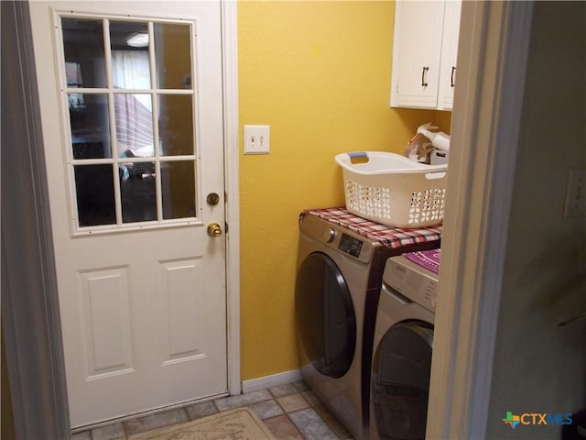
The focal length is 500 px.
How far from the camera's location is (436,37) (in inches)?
86.6

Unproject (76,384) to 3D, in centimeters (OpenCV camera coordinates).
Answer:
(-95, 72, 220)

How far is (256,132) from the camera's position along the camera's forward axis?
2.26m

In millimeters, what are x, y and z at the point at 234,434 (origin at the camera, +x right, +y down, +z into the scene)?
(-256, 945, 2199)

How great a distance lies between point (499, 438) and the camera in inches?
46.2

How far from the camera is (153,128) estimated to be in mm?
2107

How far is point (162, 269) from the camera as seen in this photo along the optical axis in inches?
88.4

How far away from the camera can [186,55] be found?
6.87 feet

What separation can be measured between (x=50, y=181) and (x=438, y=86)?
168 cm

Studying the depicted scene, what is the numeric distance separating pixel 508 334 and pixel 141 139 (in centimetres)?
160

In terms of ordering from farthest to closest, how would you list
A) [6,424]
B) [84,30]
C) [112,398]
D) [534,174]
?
[112,398]
[84,30]
[534,174]
[6,424]

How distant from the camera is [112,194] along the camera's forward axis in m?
2.09

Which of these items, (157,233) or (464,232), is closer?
(464,232)

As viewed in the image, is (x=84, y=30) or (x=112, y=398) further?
(x=112, y=398)

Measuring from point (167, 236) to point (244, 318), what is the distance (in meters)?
0.58

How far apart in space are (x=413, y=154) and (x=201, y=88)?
1109 mm

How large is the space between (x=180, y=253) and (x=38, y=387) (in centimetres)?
138

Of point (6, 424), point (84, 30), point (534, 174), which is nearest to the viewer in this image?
point (6, 424)

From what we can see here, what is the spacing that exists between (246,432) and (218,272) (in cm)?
72

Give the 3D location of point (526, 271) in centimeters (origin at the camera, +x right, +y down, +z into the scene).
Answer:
(51, 11, 109)

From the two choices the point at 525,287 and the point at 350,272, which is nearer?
the point at 525,287

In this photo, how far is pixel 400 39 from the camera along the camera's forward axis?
8.03 feet

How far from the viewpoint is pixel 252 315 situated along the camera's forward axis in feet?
8.11
